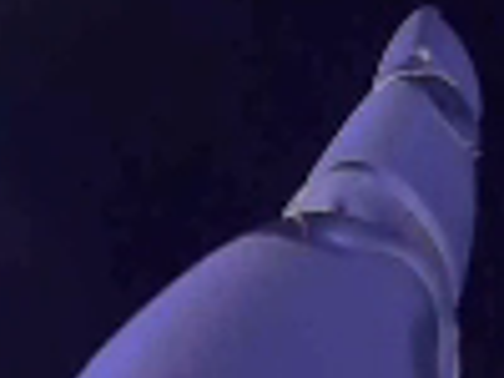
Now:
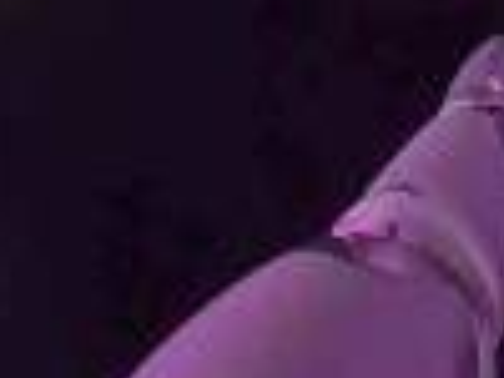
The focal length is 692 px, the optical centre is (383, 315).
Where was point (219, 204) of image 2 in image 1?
[256, 192]
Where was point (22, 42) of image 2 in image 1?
[54, 39]
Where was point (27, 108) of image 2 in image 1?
[62, 104]
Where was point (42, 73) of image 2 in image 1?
[76, 69]
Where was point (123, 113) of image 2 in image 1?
[158, 105]
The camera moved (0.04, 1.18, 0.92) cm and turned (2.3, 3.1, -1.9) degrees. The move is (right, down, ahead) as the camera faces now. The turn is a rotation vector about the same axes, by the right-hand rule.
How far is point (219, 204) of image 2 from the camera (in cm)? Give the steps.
Match in image 1: (256, 192)
Lens distortion: too large to triangulate
Estimated depth ~ 66.3 cm
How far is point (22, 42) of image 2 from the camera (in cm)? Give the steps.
Match in image 1: (54, 39)
Lens distortion: too large to triangulate
Estimated depth ~ 82.5 cm
